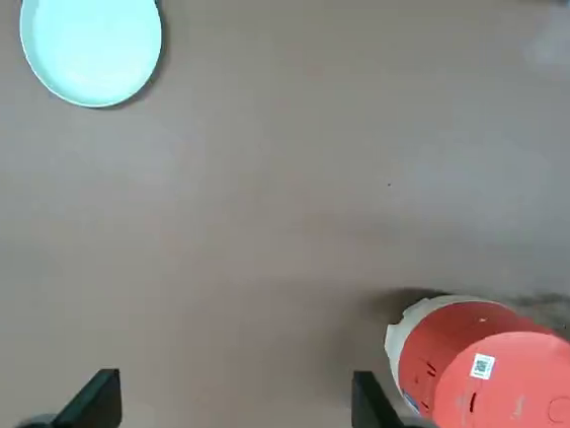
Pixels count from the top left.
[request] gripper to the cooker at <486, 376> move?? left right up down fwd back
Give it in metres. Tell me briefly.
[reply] 0.246m to the right, 0.118m down and 0.252m forward in the hand's frame.
